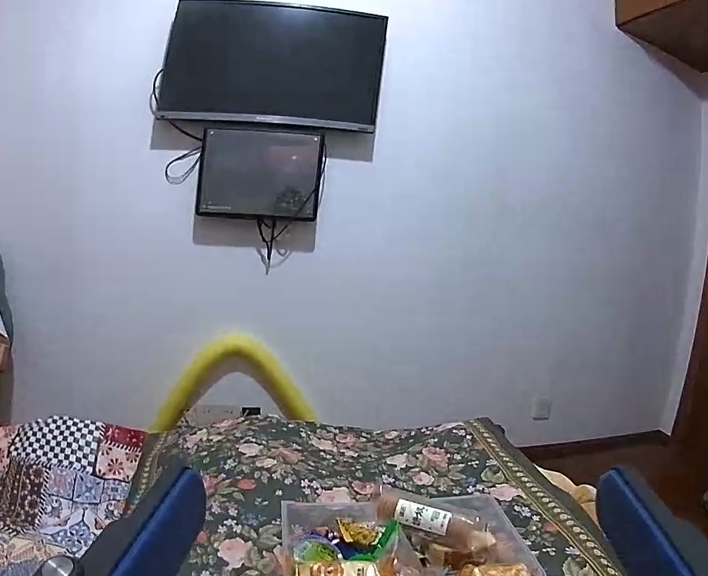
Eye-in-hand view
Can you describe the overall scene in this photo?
The photo shows a room with a pale wall that has two dark screens mounted on it, one above the other. In the foreground, a dark floral cloth is spread out with clear containers of packaged items on it, and a patchwork cloth lies to the left. Two blue gripper fingers reach in from the lower corners.

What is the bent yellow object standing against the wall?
It is a thick yellow tube bent into an arch, resembling a foam pool noodle.

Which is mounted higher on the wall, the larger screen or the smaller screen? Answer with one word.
Larger

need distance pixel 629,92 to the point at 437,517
6.8 ft

